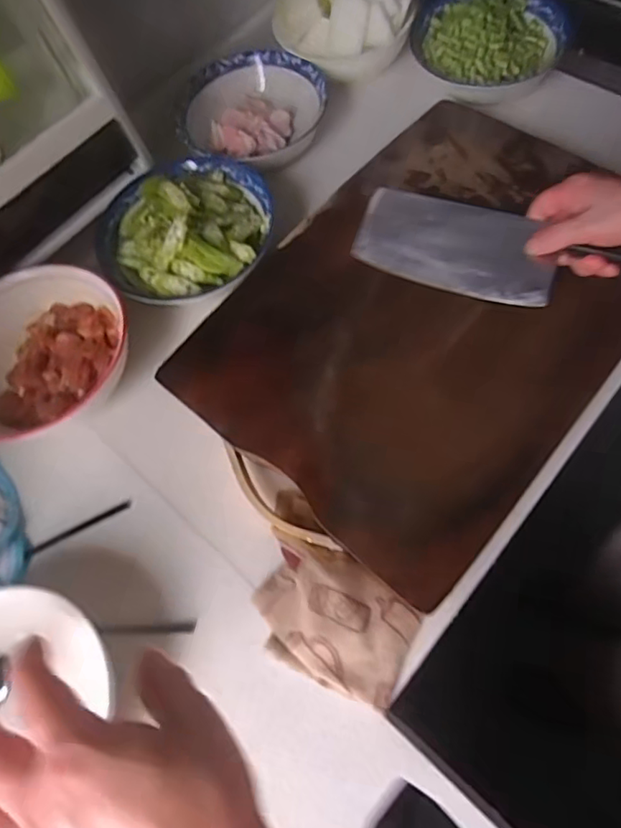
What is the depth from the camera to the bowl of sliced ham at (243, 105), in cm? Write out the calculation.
Edge pixels: (184, 110), (325, 110)
Actual size across the view ≈ 16.1 cm
Size in the image = 325 − 184 = 141 px
Focal length ≈ 560 px
Depth = focal length × actual size ÷ size in the image = 560 × 16.1 ÷ 141 = 63.9 cm
